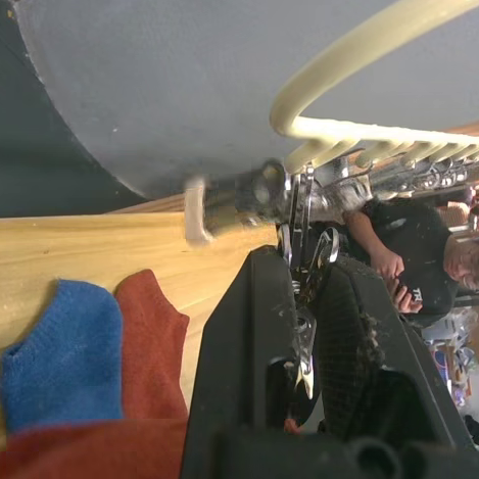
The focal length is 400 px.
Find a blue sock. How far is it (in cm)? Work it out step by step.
Location: (59, 377)
Opposite edges: (2, 357), (120, 356)
Size in the image = sqrt((120 - 2)^2 + (357 - 356)^2) = 118 px
True size ≈ 8.1 cm
Depth = focal length * true size / size in the image = 400 * 8.1 / 118 = 27.5 cm
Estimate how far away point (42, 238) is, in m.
0.281
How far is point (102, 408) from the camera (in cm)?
28.4
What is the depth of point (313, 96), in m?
0.073
